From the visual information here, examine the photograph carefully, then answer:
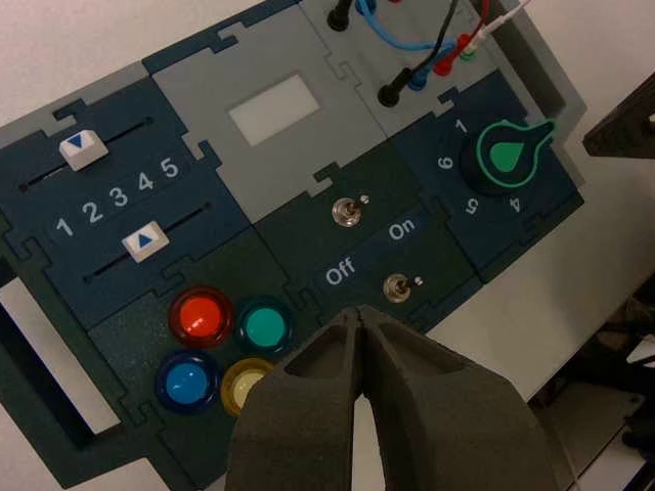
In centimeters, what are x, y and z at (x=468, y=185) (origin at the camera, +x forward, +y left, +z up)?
(28.3, -9.0, 3.8)

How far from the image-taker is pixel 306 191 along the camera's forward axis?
258 mm

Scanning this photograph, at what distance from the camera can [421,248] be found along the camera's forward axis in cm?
27.0

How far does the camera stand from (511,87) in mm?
301

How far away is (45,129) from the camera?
0.751 ft

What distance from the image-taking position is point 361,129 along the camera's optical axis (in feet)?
0.888

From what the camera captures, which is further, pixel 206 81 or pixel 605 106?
pixel 605 106

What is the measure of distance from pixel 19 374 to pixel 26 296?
0.098 m

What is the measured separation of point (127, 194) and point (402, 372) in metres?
0.195

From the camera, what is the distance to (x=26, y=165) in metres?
0.224

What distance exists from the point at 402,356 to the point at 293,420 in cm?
3.5

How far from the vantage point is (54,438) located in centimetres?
21.3

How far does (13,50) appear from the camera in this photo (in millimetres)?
308

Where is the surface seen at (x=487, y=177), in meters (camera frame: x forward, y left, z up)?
(0.263, -0.095, 0.041)

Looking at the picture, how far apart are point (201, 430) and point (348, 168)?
166 mm

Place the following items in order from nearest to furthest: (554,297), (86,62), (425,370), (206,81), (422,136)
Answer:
(425,370) → (206,81) → (422,136) → (86,62) → (554,297)

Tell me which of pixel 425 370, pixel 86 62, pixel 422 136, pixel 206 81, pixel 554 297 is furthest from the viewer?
pixel 554 297

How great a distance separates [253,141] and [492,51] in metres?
0.178

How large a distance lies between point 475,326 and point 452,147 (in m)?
0.165

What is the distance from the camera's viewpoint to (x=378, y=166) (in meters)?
0.270

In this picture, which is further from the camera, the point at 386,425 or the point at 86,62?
the point at 86,62

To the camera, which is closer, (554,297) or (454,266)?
(454,266)

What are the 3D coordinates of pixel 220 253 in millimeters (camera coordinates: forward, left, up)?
(242, 58, -4)
